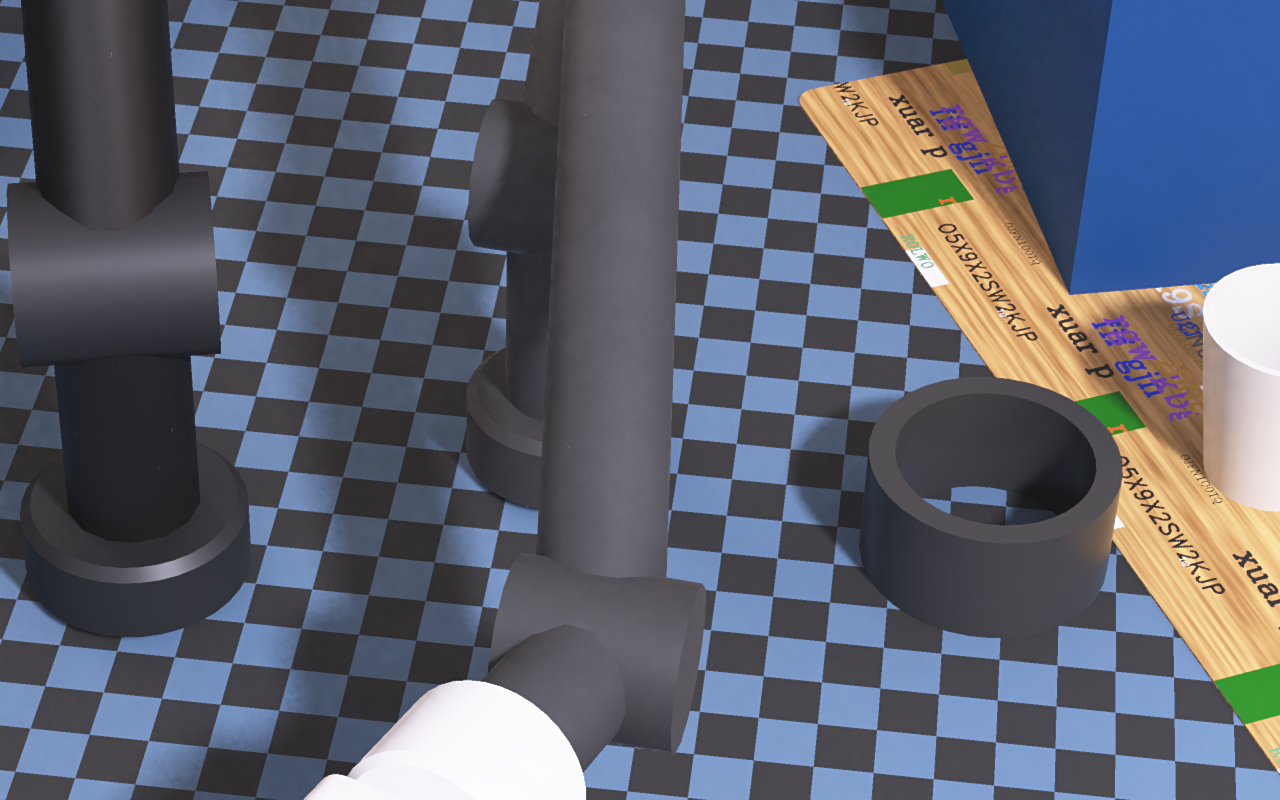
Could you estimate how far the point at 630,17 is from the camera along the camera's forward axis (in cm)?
119.1

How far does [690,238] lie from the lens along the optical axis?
1450mm

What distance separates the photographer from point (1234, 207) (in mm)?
1411

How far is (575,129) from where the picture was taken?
3.863 feet

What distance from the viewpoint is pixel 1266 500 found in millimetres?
1321

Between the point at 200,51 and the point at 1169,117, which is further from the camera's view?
the point at 200,51

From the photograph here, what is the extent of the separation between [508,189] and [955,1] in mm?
411

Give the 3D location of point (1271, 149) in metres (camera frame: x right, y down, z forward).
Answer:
(0.261, -0.103, 1.395)

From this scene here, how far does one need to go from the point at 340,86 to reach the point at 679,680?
526mm

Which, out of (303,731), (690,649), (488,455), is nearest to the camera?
(690,649)

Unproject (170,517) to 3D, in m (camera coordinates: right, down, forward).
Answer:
(-0.172, 0.043, 1.239)

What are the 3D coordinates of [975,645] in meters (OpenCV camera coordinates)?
(0.126, 0.092, 1.263)

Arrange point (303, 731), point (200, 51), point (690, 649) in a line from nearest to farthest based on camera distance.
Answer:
1. point (690, 649)
2. point (303, 731)
3. point (200, 51)

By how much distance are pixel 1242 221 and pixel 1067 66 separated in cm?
10.0

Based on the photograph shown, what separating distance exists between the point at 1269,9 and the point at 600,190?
0.336 meters

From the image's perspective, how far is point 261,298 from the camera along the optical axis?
1408 millimetres

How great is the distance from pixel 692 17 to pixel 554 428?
494 mm

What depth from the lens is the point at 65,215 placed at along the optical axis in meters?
1.160

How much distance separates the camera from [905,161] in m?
1.497

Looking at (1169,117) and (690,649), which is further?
(1169,117)

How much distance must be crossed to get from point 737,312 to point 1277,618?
0.882 feet

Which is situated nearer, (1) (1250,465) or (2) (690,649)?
(2) (690,649)

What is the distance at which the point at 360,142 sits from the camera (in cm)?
149.5
